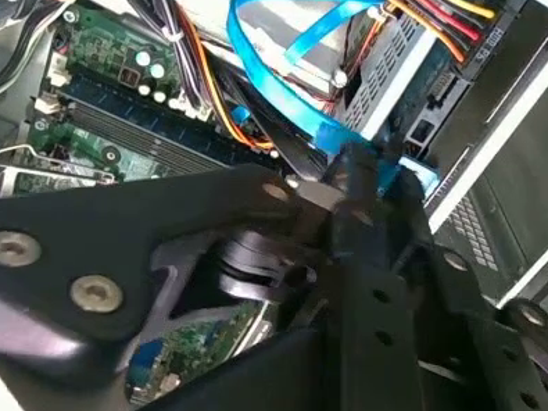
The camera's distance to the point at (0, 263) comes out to 71 mm.
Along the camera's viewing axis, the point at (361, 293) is 88 mm out.
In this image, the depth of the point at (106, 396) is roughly 70 mm.
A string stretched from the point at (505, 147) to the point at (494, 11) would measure 158 mm.
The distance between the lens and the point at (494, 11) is 162 mm.
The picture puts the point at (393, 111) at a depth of 200 mm.
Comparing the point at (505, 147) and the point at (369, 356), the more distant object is the point at (505, 147).
